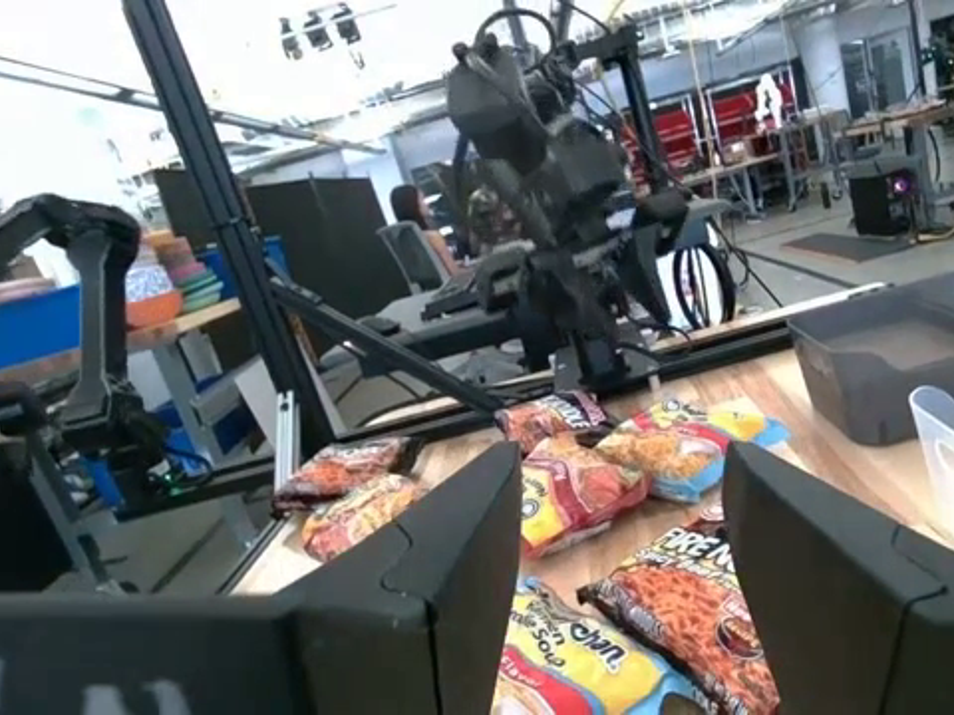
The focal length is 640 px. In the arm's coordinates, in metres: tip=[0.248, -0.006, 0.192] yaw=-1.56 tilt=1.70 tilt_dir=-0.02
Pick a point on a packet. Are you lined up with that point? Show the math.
Packet: pixel (668, 594)
Where the gripper would land if lowered vertically: below the picture
Error right in the picture: about 0.000 m
Error up in the picture: about 0.191 m
Picture right, in the arm's axes = (cos(yaw), sin(yaw)) = (cos(-1.56), sin(-1.56)) = (0.011, -1.000)
Picture up, in the arm's axes = (-sin(yaw), cos(yaw)) = (1.000, 0.011)
Move = error right * picture right + error up * picture up = 0.000 * (0.011, -1.000) + 0.191 * (1.000, 0.011) = (0.191, 0.002) m
Goal = tip + move = (0.248, -0.006) + (0.191, 0.002) = (0.439, -0.004) m
Distance to move = sqrt(0.191^2 + 0.002^2) = 0.191 m
Lined up (within 0.02 m)? 0.191 >= 0.02, so no
